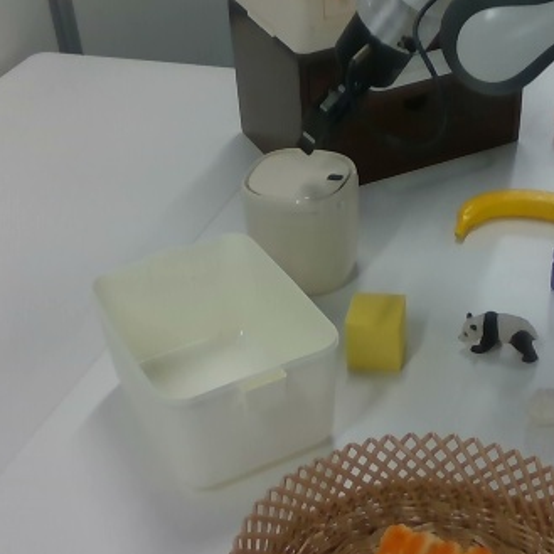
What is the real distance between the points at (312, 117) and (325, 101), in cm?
2.9
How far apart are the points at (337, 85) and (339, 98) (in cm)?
1.4
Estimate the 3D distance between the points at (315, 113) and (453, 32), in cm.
21.4
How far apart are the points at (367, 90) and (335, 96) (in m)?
0.056
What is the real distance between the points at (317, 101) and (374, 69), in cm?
6.7
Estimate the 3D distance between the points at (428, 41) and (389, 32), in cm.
4.4
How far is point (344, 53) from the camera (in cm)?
105.8
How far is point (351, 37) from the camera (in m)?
1.048
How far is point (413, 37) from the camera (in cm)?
101.5
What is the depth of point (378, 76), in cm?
105.8
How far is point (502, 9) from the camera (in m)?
0.880
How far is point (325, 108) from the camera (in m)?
1.067
